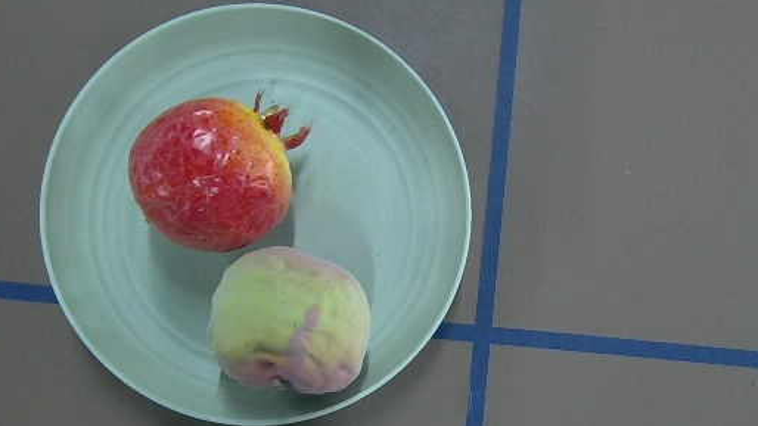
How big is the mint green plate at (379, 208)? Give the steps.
Physical size ≈ 22.9 cm
Edges: (40, 215), (469, 215)
Apparent size = 469 - 40 = 429 px
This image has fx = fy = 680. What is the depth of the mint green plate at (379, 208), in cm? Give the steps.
Distance from the camera = focal length * physical size / apparent size = 680 * 22.9 / 429 = 36.3 cm
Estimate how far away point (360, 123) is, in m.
0.390
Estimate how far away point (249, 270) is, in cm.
32.1
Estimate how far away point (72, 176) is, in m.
0.365
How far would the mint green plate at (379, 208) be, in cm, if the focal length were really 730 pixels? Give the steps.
Distance from the camera = focal length * physical size / apparent size = 730 * 22.9 / 429 = 39.0 cm
